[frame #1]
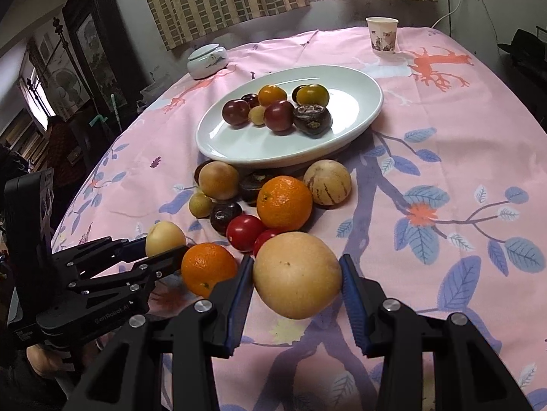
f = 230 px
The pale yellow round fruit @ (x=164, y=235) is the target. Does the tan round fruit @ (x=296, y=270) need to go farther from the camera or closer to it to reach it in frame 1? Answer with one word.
farther
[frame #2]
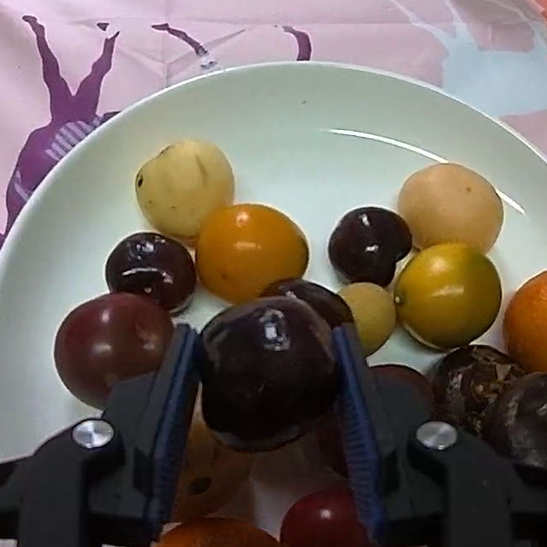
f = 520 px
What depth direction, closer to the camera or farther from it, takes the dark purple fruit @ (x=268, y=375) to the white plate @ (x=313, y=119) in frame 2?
farther
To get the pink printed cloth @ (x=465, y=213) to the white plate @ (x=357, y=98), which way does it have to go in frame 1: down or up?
up
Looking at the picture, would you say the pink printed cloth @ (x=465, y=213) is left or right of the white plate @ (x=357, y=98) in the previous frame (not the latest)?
right
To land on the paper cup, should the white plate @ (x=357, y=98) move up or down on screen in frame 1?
up
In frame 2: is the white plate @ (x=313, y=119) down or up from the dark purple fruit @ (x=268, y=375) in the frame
up
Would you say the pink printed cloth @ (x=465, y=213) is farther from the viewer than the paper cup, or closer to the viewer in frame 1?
closer
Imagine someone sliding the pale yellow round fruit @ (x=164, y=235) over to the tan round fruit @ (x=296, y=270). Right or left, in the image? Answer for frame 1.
right
